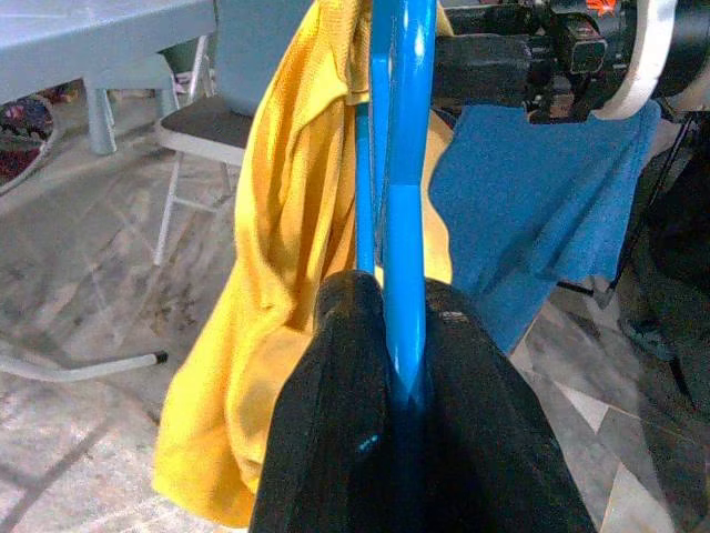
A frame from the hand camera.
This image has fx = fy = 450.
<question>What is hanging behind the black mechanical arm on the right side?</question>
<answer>A blue cloth</answer>
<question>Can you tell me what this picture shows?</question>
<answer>A gripper with black fingers is at a shiny blue object in front of hanging yellow and blue cloths, with a chair, a table and a stone-like floor in the background.</answer>
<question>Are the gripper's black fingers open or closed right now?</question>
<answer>The black fingers look closed, or nearly so, around the blue object.</answer>
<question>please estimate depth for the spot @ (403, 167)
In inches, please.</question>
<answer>2.9 in</answer>
